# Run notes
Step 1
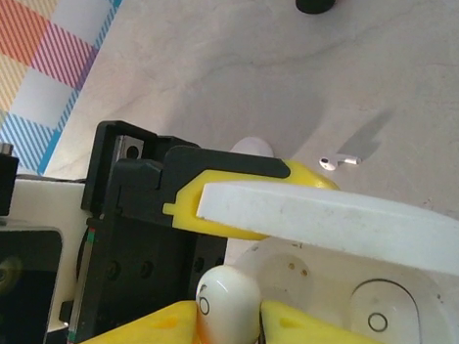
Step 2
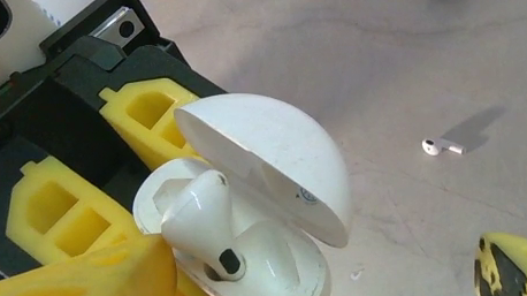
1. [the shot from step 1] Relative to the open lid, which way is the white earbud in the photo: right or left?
left
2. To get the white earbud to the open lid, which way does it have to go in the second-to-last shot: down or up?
up
